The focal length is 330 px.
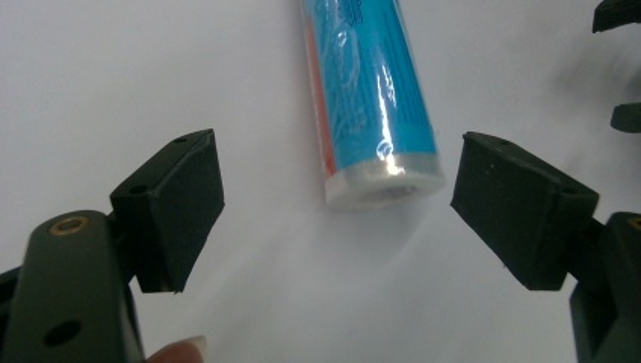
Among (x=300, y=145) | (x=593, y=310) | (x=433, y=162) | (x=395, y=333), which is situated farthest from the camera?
(x=300, y=145)

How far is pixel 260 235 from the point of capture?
176 mm

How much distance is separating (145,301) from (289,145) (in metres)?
0.110

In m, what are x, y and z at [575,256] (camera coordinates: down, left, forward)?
(0.017, -0.059, 0.075)

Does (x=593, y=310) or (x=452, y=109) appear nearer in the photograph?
(x=593, y=310)

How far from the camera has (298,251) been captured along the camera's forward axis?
0.579 ft

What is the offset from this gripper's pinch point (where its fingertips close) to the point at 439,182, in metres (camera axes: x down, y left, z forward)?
(0.005, -0.050, 0.043)

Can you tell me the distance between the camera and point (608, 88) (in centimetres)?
26.0

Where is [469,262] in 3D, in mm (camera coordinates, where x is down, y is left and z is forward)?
(47, -87, 191)

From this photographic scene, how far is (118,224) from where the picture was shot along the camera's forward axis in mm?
74

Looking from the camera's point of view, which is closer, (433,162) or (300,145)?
(433,162)

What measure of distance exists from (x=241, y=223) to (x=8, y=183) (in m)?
0.115

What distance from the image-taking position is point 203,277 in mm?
164

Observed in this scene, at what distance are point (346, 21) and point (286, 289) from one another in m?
0.138

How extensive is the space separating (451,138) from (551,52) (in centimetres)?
13.3

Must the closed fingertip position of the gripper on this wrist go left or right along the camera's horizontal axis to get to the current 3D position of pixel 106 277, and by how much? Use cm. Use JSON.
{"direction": "left", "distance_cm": 4.3}

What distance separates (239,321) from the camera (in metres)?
0.161

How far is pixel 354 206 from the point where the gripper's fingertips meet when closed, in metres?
0.073

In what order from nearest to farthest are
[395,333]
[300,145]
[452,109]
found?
[395,333] < [300,145] < [452,109]

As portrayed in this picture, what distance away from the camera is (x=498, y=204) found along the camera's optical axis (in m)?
0.091

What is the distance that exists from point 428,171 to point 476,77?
0.136 m

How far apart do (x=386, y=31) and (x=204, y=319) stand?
0.545 feet

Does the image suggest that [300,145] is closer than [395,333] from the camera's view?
No

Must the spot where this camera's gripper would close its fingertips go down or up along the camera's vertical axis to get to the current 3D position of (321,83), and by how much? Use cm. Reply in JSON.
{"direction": "up", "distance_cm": 4.4}

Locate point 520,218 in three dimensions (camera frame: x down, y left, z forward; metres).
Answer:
(0.009, -0.051, 0.083)

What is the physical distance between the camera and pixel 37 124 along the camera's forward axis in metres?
0.173

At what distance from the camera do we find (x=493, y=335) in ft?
0.588
